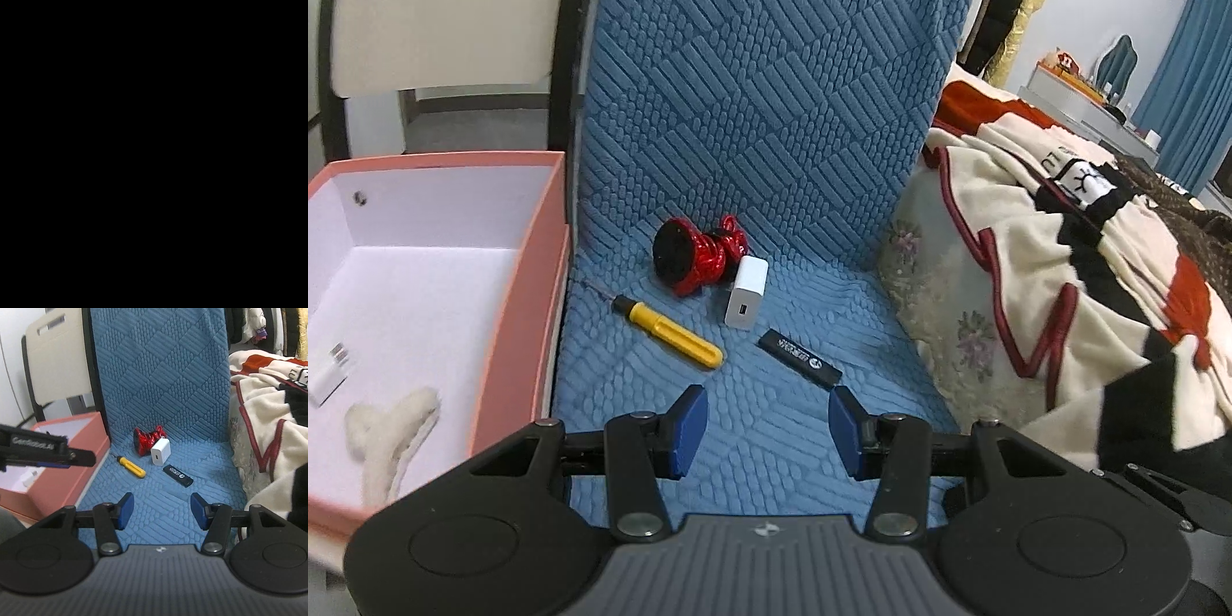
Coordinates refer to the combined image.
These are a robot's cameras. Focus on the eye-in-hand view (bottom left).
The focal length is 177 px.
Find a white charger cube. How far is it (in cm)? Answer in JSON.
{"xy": [160, 451], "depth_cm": 43.0}
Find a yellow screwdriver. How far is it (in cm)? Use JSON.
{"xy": [132, 466], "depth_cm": 44.1}
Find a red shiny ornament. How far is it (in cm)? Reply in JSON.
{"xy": [148, 440], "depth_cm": 46.6}
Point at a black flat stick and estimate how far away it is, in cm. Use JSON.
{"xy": [178, 475], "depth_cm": 40.3}
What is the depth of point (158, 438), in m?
0.475
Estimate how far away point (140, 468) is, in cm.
42.4
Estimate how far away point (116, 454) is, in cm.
51.5
